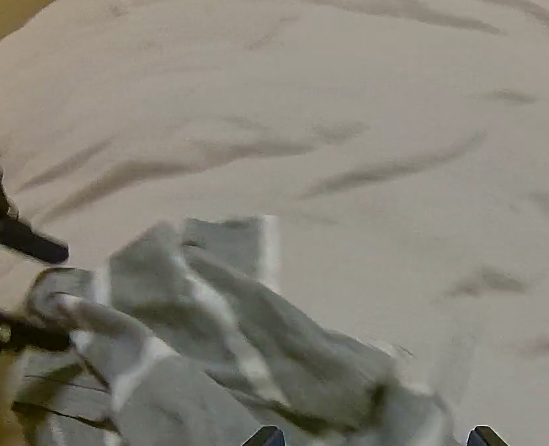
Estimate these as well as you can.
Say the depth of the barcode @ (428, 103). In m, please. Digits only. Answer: Not in the image.
Depth of the surface at (436, 53) from the viewer (m)? Digits only. Answer: 0.393
Could you estimate how far the wrinkled sheet @ (442, 107) is from the camera (m)? Digits only. Answer: 0.347
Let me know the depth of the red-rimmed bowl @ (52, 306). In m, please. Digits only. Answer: No red-rimmed bowl in this image.
From where this photo was taken, how far away is the surface at (496, 359) (m)? Digits only. Answer: 0.216
